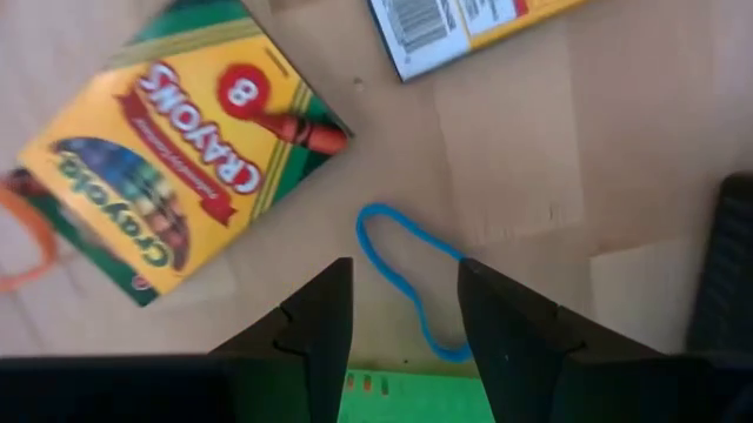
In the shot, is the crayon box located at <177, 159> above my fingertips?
Yes.
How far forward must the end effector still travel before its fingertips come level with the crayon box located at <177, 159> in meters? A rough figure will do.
About 0.03 m along the axis.
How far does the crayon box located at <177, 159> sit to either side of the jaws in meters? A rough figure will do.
That's 0.08 m left.
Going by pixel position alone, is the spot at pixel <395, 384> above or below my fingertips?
In the image, the spot at pixel <395, 384> is below the fingertips.
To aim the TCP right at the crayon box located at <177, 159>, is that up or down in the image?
It has to go up to point at the crayon box located at <177, 159>.
